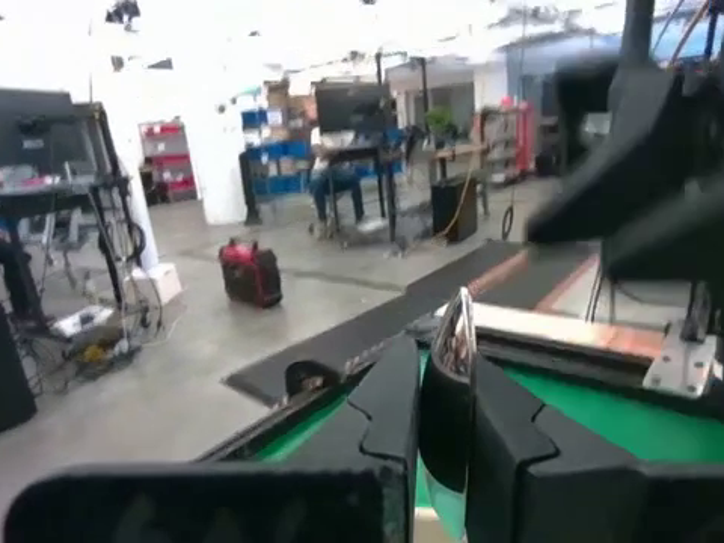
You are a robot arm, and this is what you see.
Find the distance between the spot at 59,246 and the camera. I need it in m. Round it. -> 3.9 m
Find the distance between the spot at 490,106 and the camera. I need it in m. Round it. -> 5.2 m
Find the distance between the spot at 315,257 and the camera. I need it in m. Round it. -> 4.6 m
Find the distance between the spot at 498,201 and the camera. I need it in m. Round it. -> 5.4 m
